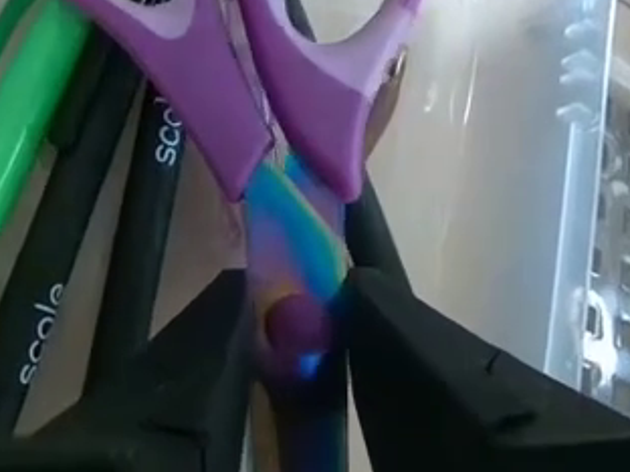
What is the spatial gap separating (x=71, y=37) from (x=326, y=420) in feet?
0.28

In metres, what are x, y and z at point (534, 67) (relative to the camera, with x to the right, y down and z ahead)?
(0.065, -0.051, 0.200)

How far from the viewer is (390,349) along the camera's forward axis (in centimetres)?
8.6

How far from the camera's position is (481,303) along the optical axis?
17.9 centimetres

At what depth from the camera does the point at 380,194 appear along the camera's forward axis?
0.17 meters

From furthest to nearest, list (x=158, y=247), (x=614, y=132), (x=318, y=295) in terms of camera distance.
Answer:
(x=614, y=132), (x=158, y=247), (x=318, y=295)

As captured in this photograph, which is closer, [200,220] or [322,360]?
[322,360]

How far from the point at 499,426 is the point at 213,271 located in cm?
8.4

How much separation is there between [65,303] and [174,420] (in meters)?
0.07

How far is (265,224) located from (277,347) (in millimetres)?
18

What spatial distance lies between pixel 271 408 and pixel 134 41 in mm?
61

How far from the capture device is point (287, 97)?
10.2cm

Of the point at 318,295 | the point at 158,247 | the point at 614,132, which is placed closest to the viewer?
the point at 318,295

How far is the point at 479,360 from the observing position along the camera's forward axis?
3.05 inches

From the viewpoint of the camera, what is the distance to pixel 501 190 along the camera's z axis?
188mm

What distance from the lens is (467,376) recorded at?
0.07 m

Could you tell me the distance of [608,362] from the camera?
0.19 metres

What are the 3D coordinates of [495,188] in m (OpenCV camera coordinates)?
(0.049, -0.013, 0.187)

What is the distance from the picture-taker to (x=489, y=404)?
67 millimetres

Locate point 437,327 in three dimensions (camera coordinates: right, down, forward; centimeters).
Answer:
(1.5, 1.1, 8.6)

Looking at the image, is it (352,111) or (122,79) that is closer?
(352,111)

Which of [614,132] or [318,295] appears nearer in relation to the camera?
[318,295]

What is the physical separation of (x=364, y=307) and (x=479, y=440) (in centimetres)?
3.3
